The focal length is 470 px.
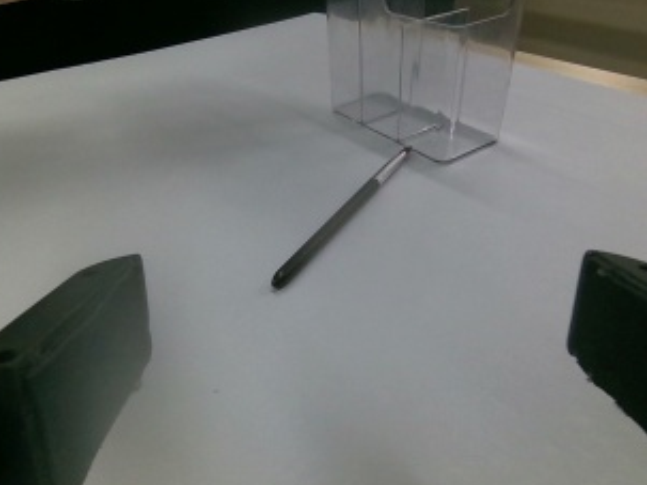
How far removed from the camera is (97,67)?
52.9cm

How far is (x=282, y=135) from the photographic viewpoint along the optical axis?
351mm

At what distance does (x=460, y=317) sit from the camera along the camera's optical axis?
197 mm

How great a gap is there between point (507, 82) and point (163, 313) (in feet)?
0.81

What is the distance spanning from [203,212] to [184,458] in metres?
0.15

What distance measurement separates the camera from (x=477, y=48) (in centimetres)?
26.3

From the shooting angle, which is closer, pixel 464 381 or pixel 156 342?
pixel 464 381

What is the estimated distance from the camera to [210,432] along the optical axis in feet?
0.54

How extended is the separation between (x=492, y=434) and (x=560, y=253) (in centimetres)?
10.8

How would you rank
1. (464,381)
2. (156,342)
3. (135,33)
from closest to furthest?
(464,381)
(156,342)
(135,33)

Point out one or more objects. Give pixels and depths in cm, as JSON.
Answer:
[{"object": "thin dark pencil", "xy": [340, 218], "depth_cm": 25.2}]

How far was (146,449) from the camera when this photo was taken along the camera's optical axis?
0.523 feet

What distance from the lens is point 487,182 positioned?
0.28 m

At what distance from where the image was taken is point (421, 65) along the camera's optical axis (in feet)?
0.91

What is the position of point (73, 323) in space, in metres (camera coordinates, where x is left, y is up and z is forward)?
(0.034, -0.011, 0.063)

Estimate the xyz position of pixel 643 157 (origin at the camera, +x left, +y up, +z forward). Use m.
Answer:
(-0.202, 0.054, 0.293)

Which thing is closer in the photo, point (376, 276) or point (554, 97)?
point (376, 276)

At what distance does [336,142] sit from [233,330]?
7.14 inches
